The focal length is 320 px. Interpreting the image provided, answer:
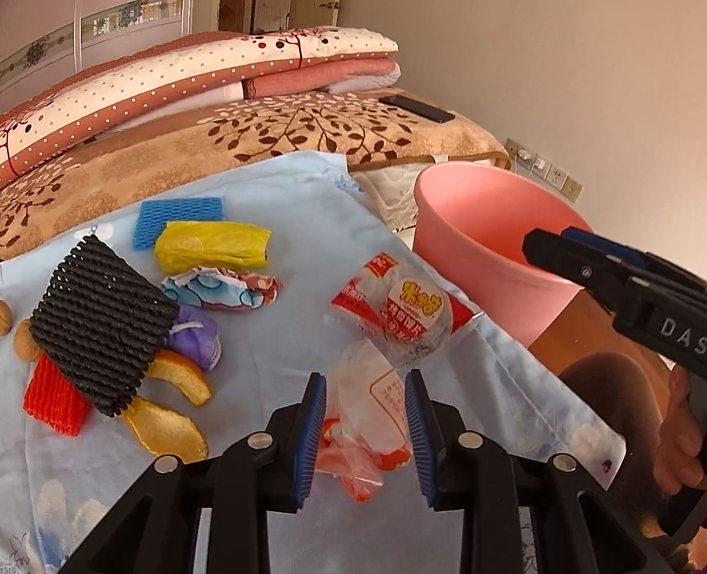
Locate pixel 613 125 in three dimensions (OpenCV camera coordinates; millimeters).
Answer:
(981, -635, 793)

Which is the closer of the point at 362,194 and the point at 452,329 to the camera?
the point at 452,329

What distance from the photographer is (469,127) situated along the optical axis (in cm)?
56.3

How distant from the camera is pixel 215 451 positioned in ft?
0.48

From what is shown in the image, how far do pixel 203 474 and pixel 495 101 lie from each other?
64.66 inches

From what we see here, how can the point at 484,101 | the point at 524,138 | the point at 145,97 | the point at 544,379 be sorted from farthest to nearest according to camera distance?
the point at 484,101 > the point at 524,138 > the point at 145,97 > the point at 544,379

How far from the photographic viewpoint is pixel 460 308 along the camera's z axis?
190 mm

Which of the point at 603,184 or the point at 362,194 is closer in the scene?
the point at 362,194

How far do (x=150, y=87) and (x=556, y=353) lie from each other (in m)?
1.21

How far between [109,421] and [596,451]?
31.3cm

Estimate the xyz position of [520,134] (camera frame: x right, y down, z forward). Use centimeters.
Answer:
(74.2, -69.8, 118.4)

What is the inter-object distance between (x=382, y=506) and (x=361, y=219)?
0.24 m

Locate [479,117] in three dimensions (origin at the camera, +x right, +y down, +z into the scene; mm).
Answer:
(614, -845, 1337)

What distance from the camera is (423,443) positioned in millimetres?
80

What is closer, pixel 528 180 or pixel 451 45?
pixel 528 180

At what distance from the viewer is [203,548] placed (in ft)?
0.34

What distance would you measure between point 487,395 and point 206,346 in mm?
175

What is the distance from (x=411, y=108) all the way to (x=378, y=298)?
0.52 m

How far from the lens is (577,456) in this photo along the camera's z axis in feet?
0.47

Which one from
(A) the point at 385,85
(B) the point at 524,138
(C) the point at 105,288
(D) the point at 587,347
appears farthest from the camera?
(B) the point at 524,138

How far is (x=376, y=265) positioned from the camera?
21.9 centimetres

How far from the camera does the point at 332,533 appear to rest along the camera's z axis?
12.2cm

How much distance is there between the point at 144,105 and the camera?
41.0 cm
